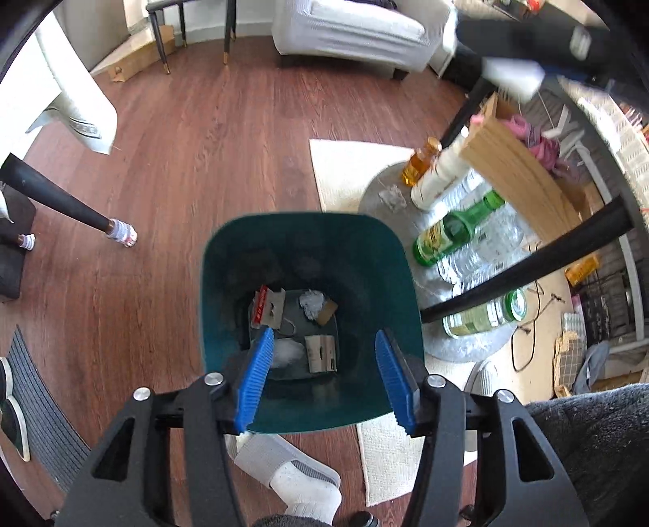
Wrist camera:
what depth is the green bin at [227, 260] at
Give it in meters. 0.289
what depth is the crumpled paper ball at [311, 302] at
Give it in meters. 0.490
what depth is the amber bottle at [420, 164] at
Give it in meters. 0.446
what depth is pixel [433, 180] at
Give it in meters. 0.413
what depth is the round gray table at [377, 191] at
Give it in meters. 0.481
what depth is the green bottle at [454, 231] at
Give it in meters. 0.346
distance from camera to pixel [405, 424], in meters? 0.064
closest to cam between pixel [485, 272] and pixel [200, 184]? pixel [485, 272]
